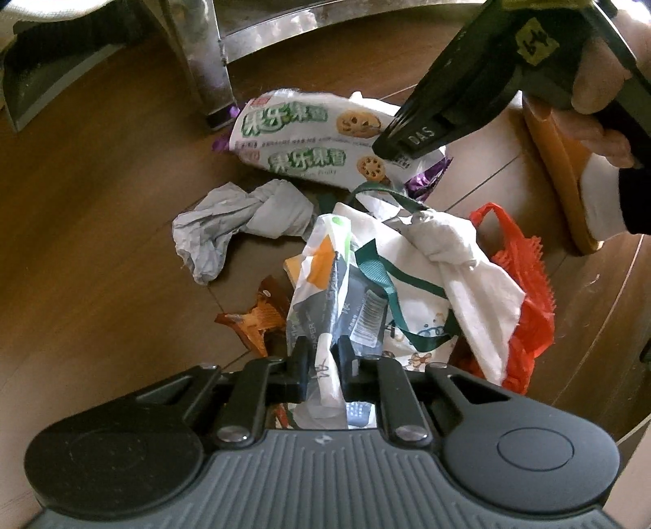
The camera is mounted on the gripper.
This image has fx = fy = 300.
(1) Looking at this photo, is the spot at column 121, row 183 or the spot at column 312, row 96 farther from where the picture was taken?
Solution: spot at column 121, row 183
